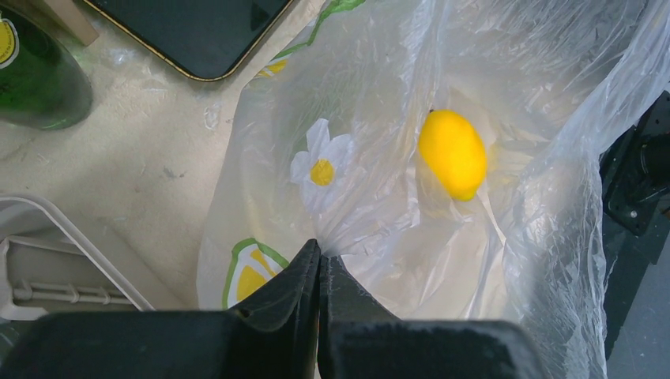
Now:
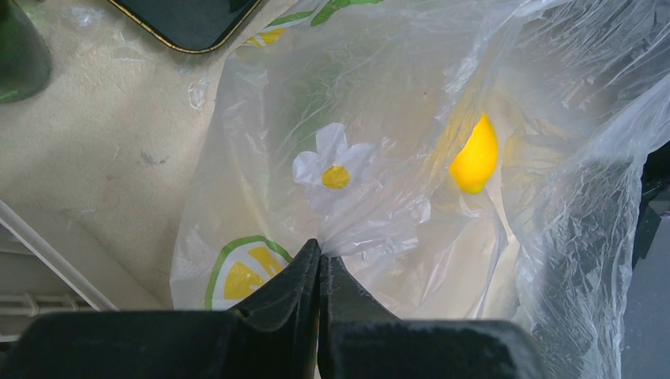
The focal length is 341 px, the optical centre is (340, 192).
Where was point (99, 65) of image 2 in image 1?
[130, 95]
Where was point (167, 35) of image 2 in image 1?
[186, 67]
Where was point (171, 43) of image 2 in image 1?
[189, 73]
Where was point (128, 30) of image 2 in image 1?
[154, 65]
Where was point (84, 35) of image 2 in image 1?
[119, 72]
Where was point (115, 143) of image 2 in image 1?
[142, 160]
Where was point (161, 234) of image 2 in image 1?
[181, 239]
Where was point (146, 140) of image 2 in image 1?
[168, 157]
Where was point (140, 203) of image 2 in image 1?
[162, 212]
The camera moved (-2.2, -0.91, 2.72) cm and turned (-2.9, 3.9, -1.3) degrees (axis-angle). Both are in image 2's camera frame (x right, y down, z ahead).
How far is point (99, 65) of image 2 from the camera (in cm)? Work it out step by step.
In image 1: (130, 95)
Lens distortion: small
Without the rotation = (130, 95) rotated by (2.9, -3.9, 1.3) degrees = (95, 66)
Disparity in x = 95 - 99 = -4 px, too small to triangulate
Estimated depth ≈ 24.3 cm
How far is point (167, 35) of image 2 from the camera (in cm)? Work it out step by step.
In image 1: (186, 67)
Lens distortion: small
Without the rotation = (186, 67) rotated by (2.9, -3.9, 1.3) degrees = (157, 38)
Disparity in x = 157 - 167 = -10 px
Pixels from centre = 157 - 340 = -183 px
Depth = (focal length × move right - pixels from centre × move ahead) / disparity = (341 × (-2.2) - (-183) × 2.72) / (-10) = (-750.2 - (-497.76)) / (-10) = -252.44 / (-10) = 25.2 cm
